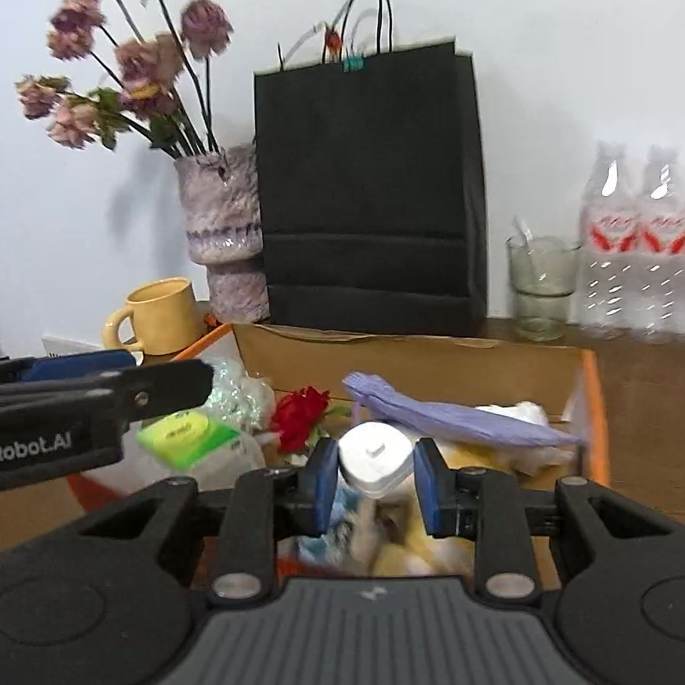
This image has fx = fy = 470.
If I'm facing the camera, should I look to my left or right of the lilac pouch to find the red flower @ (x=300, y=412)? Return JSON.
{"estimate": "right"}

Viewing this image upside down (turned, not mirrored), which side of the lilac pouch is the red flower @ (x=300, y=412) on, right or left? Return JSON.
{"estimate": "right"}

